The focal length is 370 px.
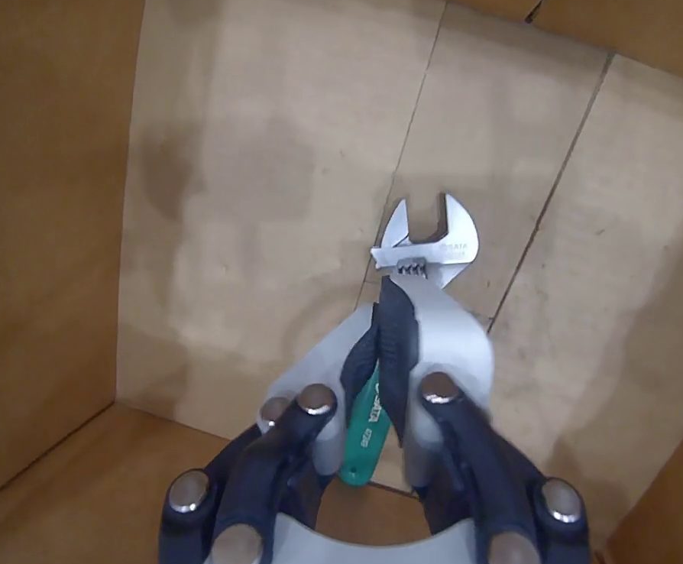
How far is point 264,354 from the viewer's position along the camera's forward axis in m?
0.181

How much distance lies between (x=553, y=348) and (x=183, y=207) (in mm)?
176

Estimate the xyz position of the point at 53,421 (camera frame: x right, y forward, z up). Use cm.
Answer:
(-12.3, 15.9, -5.9)

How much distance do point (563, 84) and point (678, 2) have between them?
0.154ft

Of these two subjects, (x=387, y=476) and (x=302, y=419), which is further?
(x=387, y=476)

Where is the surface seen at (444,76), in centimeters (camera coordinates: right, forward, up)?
(3.7, 13.2, 7.6)

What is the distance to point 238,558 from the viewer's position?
54mm

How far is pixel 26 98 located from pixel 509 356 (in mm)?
195

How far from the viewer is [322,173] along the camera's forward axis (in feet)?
0.495

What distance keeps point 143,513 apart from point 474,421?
0.153 meters

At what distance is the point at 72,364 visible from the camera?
162 mm

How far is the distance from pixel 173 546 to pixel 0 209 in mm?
110

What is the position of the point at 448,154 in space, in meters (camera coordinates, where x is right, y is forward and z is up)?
(0.041, 0.140, 0.050)

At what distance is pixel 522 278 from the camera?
0.148 meters

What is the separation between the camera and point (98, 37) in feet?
0.414

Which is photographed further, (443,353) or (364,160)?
(364,160)

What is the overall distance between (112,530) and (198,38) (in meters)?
0.194

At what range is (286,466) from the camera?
0.075m

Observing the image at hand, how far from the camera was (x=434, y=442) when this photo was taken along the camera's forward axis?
0.269 ft

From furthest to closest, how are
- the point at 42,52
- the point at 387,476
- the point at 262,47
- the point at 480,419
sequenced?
1. the point at 387,476
2. the point at 262,47
3. the point at 42,52
4. the point at 480,419

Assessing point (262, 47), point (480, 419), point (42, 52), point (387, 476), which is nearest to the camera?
point (480, 419)

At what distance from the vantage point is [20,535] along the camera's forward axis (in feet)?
0.436

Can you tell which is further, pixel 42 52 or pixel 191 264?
pixel 191 264
